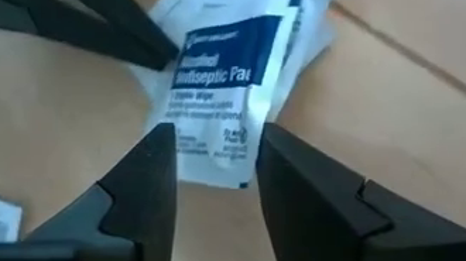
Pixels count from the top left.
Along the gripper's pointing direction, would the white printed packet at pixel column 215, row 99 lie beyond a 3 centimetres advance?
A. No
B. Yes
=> A.
